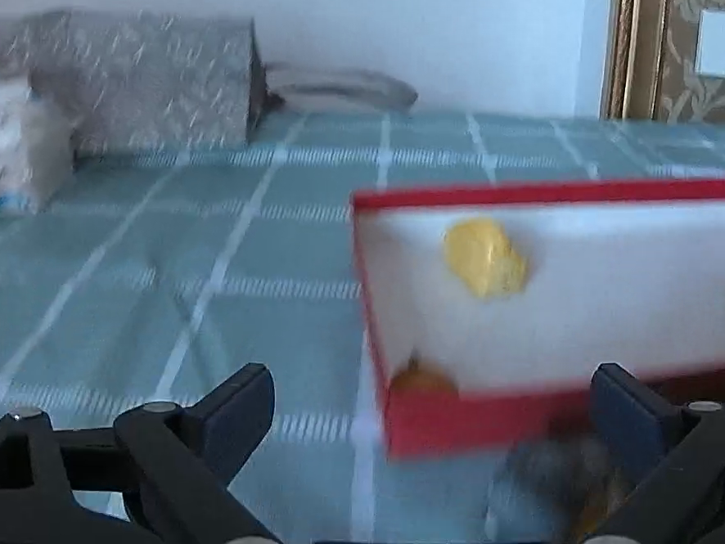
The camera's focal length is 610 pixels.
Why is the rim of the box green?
It isn't green; the rim is red.
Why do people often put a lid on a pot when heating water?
A lid keeps the heat in so the water boils sooner.
how far is it the red tray seen at (x=549, y=409) to the item seen at (x=485, y=259)
Give it in cm. Digits only.
11.2
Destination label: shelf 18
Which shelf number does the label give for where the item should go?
The label says it should go to shelf 18.
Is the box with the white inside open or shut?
It is open.
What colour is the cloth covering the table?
The cloth is a muted blue-green with pale lines.
What does the item seen at (x=485, y=259) measure across? Give it in cm. Digits only.
3.6
